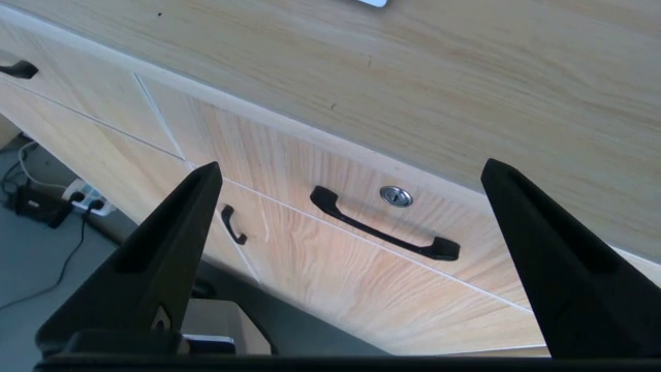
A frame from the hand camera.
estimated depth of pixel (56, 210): 41.3 in.
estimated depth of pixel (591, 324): 2.8 in.
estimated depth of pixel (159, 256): 3.1 in.
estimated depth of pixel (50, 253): 39.5 in.
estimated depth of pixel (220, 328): 34.1 in.
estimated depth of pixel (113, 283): 2.8 in.
